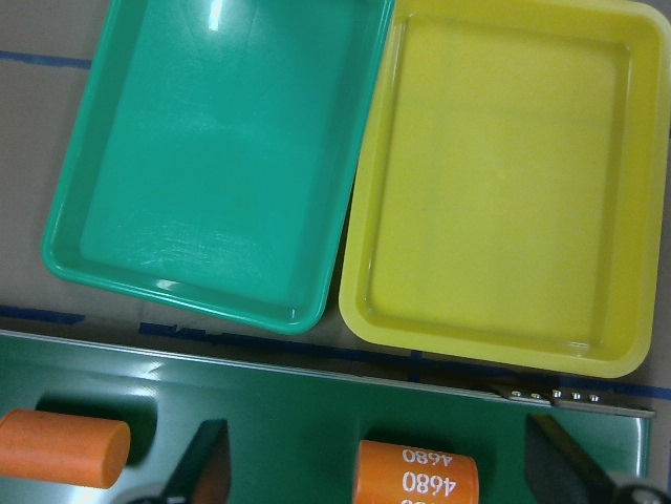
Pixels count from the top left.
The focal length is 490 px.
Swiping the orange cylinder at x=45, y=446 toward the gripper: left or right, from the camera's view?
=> right
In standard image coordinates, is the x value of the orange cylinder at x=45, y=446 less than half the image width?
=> yes
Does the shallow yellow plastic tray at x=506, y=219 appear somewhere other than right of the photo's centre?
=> no
